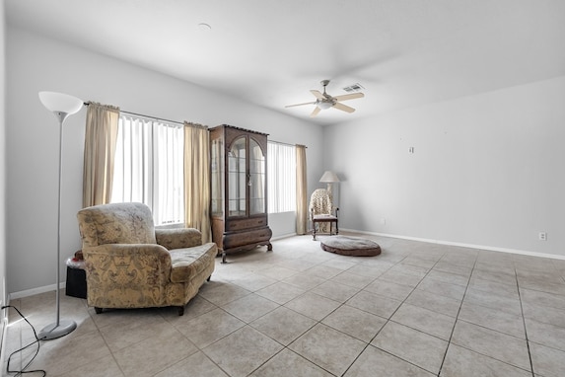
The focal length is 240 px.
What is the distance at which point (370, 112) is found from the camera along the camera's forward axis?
5446mm

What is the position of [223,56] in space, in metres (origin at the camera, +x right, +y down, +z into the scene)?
(-0.76, -1.67, 3.08)

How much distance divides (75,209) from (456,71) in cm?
532

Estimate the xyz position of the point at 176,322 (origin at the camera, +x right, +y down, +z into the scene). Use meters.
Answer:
(-0.89, 1.11, 2.03)

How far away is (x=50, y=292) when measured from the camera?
2.61 metres

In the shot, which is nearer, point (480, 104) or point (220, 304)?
point (220, 304)

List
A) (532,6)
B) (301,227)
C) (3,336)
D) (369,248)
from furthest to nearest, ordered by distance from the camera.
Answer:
(301,227), (369,248), (532,6), (3,336)

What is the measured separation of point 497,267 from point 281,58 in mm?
4092

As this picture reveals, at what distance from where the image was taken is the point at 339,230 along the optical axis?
6273mm

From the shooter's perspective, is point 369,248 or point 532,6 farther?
point 369,248

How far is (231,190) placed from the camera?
3845 millimetres

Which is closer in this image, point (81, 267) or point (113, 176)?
point (81, 267)

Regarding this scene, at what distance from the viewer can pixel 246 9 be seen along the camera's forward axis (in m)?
2.26

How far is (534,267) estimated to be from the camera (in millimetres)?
3387

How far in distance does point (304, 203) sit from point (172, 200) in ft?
10.2

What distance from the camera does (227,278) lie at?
2.99m

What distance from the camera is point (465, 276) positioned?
3.06m

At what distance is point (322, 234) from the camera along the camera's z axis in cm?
564

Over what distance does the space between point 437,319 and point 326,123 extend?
16.8 ft

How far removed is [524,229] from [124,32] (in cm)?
631

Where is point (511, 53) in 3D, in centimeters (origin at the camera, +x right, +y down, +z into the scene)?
(287, -169, 306)

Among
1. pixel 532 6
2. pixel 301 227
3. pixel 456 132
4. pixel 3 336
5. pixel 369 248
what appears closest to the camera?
pixel 3 336

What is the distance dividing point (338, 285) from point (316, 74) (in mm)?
2898
